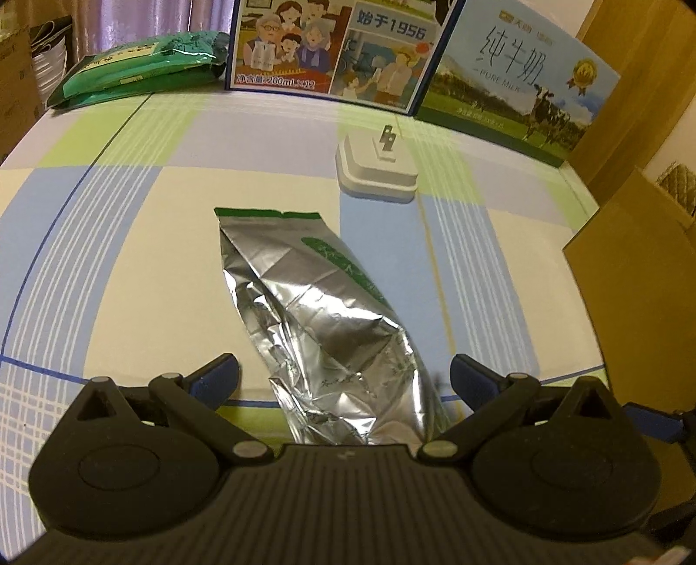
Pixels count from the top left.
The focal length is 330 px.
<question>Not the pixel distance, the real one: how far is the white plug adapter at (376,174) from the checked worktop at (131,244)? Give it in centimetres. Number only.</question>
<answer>18.2</answer>
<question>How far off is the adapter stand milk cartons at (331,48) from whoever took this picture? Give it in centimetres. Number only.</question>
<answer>27.8</answer>
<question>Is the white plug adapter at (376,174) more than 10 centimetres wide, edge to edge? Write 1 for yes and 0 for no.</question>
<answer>0</answer>
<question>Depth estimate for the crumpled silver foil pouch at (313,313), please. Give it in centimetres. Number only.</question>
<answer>13.8</answer>
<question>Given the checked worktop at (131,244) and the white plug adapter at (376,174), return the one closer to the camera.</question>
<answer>checked worktop</answer>
